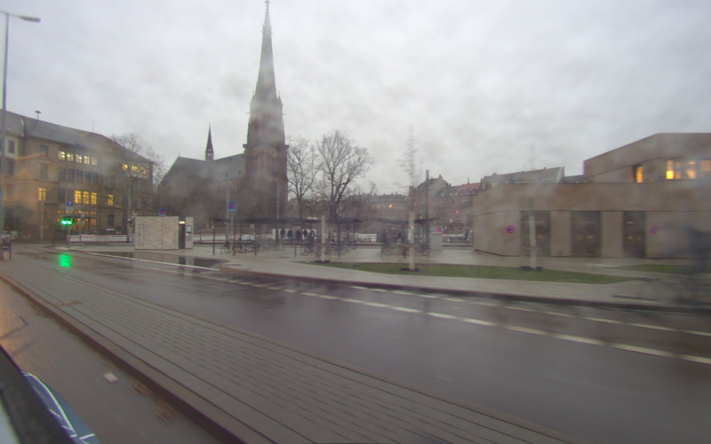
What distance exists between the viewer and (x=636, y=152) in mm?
24672

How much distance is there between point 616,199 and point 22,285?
28232 millimetres

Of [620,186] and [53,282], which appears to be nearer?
[53,282]

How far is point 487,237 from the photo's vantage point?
1087 inches

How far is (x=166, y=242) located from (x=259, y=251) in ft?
25.7

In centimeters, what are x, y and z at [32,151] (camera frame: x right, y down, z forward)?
(-6220, -1321, 7237)

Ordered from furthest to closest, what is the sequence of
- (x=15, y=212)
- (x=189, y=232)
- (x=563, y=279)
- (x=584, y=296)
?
(x=15, y=212) > (x=189, y=232) > (x=563, y=279) > (x=584, y=296)

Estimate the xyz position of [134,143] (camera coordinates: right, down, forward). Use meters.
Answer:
(-43.34, -15.21, 74.50)

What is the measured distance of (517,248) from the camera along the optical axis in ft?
76.4

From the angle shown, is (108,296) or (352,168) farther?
(352,168)

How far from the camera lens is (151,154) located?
75394 millimetres

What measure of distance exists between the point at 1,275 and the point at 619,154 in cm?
3436

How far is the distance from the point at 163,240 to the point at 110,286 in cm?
2317

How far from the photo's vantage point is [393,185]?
1502cm

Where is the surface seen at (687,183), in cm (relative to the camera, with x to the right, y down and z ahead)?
(2032, -217, 2226)

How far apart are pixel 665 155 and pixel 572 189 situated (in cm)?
566

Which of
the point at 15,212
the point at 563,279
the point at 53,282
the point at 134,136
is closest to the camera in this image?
the point at 53,282

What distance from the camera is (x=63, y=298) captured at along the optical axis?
7.43m

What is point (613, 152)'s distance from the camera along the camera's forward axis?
27145 millimetres

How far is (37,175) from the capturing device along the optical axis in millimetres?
73145

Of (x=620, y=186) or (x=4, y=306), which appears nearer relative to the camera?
(x=4, y=306)

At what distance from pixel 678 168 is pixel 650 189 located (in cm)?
198

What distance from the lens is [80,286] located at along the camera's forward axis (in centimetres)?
910
